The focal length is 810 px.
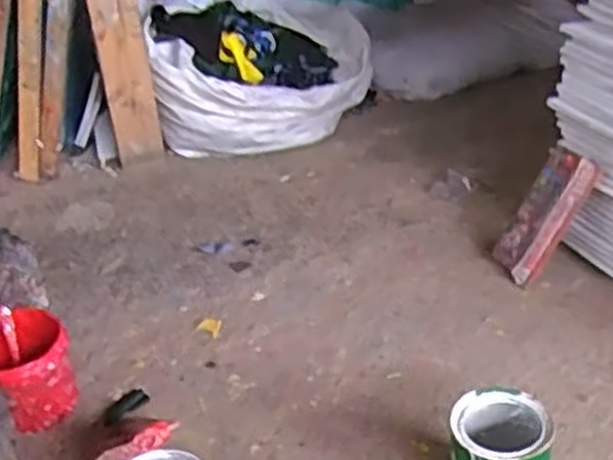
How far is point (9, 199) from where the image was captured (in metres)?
1.639

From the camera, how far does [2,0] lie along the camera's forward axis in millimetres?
1478

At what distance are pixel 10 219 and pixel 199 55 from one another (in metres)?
0.489

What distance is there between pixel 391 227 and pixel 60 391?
0.655m

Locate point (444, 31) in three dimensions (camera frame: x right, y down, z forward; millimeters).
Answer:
(345, -497, 2032)

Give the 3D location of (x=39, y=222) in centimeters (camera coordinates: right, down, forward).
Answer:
(-50.4, -1.4, 154.7)

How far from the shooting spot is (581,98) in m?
1.185

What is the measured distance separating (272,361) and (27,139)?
791mm

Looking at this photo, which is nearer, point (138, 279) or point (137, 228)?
point (138, 279)

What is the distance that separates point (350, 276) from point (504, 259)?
0.816 ft

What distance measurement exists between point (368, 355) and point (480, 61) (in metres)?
1.073

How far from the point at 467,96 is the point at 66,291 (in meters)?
1.045

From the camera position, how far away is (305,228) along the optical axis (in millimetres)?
1461

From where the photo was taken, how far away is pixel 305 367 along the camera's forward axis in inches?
44.81

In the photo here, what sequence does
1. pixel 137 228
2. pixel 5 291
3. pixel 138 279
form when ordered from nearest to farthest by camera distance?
pixel 5 291 < pixel 138 279 < pixel 137 228

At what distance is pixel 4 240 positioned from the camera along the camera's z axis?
111.0 cm

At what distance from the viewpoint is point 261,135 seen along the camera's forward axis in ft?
5.457

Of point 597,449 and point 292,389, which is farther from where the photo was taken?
point 292,389

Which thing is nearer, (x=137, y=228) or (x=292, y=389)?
(x=292, y=389)

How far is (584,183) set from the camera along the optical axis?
3.903ft

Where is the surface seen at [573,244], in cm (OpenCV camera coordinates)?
(41.7, 2.3, 124.8)

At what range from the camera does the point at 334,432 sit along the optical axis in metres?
1.031

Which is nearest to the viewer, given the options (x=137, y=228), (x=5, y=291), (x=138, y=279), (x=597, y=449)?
(x=597, y=449)
